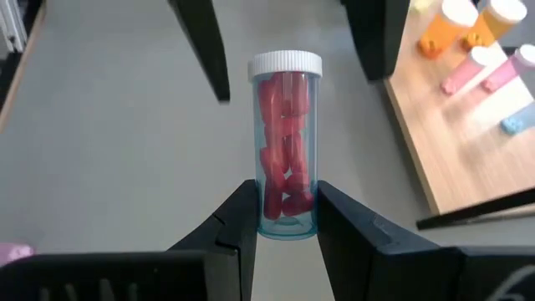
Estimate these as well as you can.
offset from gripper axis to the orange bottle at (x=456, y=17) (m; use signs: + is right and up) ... +0.222, +0.091
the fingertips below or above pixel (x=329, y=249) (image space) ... above
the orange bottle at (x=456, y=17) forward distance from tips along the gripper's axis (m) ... 0.272
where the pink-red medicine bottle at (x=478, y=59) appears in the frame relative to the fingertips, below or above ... above
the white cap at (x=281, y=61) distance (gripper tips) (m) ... 0.051
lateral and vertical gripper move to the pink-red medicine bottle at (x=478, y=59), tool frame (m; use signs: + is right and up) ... +0.232, +0.043
